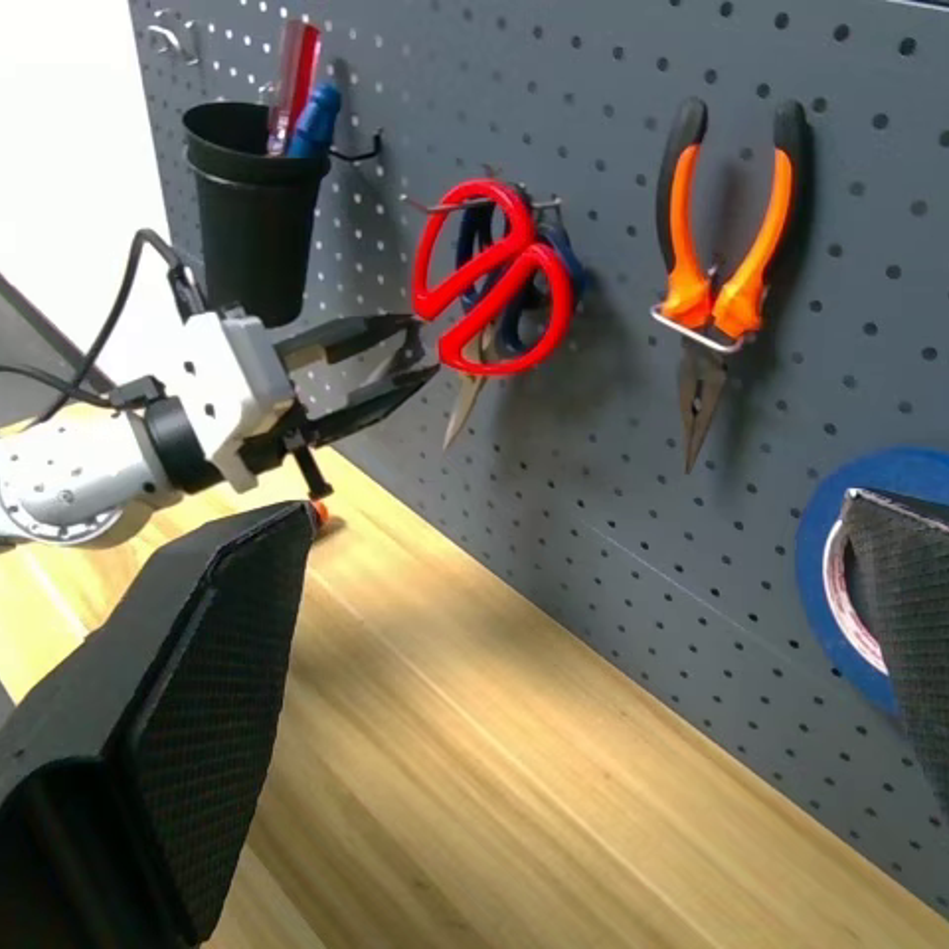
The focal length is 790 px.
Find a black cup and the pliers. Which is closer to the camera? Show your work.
Black cup: pixel (256, 198), depth ≈ 42.7 cm
Pliers: pixel (722, 321), depth ≈ 32.5 cm
Comparison: 32.5 < 42.7
Answer: pliers
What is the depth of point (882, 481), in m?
0.308
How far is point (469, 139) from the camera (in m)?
0.418
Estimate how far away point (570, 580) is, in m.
0.518
